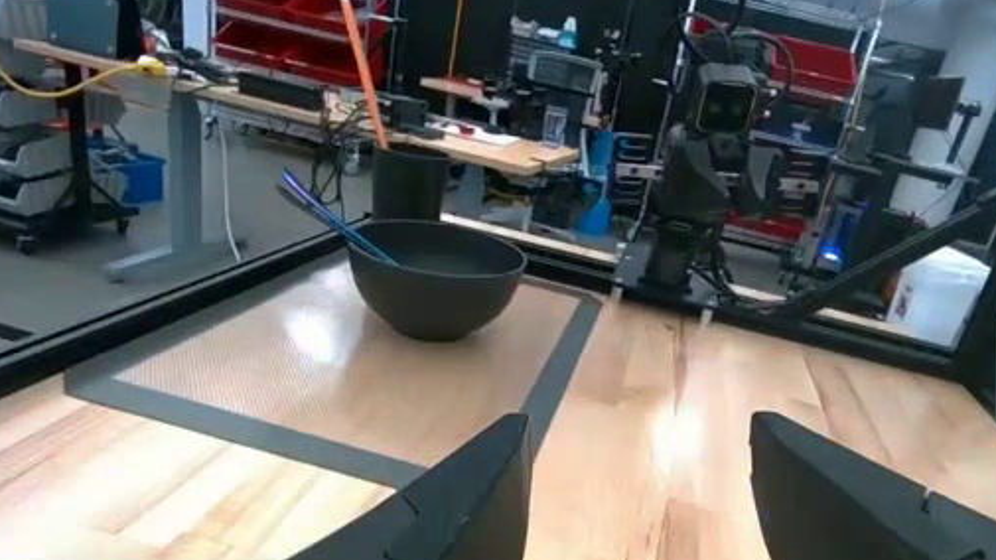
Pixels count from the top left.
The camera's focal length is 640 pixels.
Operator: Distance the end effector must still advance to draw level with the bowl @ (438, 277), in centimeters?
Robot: 37.2 centimeters
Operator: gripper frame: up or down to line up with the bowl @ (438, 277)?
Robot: down
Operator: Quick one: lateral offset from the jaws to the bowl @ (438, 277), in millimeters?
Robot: 124 millimeters to the left
